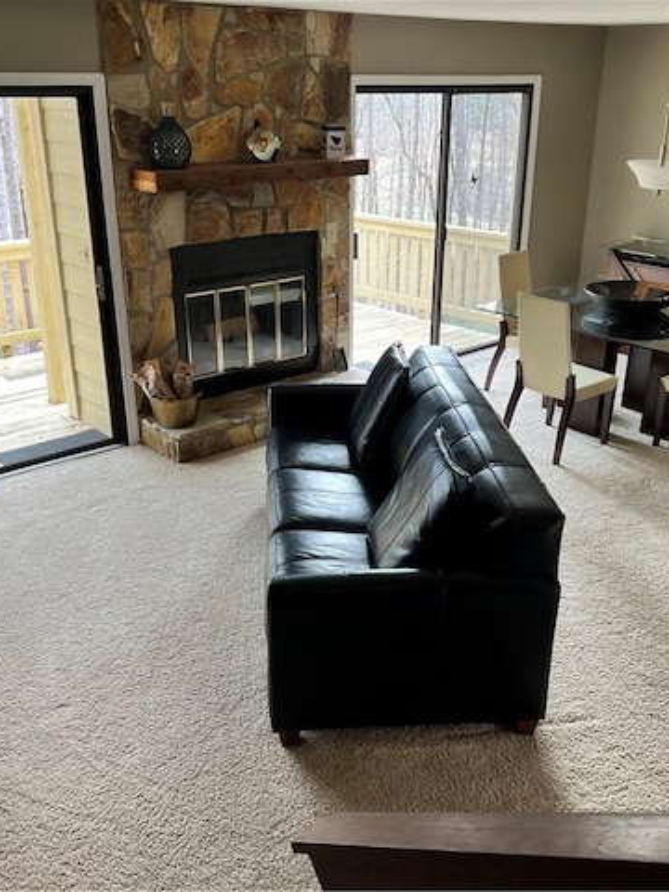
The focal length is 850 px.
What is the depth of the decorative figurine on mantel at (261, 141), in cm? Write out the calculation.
Edge pixels: (247, 134), (279, 154)
Actual size ≈ 21.2 cm
Apparent size = sqrt((279 - 247)^2 + (154 - 134)^2) = 38 px
Depth = focal length * actual size / apparent size = 850 * 21.2 / 38 = 474.2 cm
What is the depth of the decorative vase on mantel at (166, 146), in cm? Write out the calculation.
Edge pixels: (168, 115), (168, 170)
Actual size ≈ 28.8 cm
Apparent size = 170 - 115 = 55 px
Depth = focal length * actual size / apparent size = 850 * 28.8 / 55 = 445.1 cm
